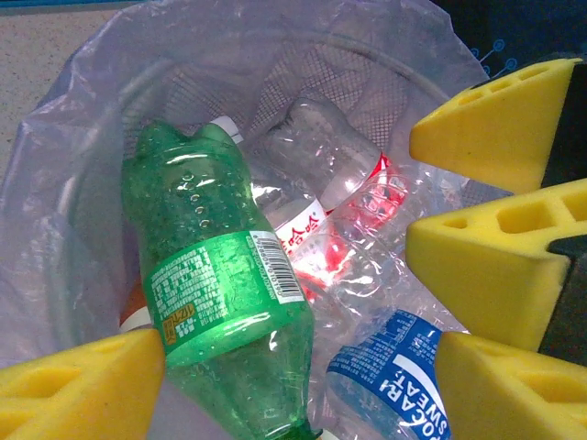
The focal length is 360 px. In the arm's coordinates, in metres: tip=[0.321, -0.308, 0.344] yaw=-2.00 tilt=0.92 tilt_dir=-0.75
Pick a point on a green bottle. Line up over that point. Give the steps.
Green bottle: pixel (231, 313)
Going straight down, the gripper lands at: (257, 353)
Gap right in the picture: about -0.011 m
Gap up in the picture: about 0.012 m
Picture right, in the arm's axes = (cos(yaw), sin(yaw)) = (cos(-2.00), sin(-2.00)) = (-0.416, -0.909)
Picture up, in the arm's axes = (-sin(yaw), cos(yaw)) = (0.909, -0.416)
Move = gap right * picture right + gap up * picture up = -0.011 * (-0.416, -0.909) + 0.012 * (0.909, -0.416) = (0.015, 0.005) m
Target = tip + move = (0.321, -0.308) + (0.015, 0.005) = (0.336, -0.303) m
Length of the move = sqrt(0.015^2 + 0.005^2) = 0.016 m
Lined up before the move (within 0.02 m)? 0.016 < 0.02, so yes
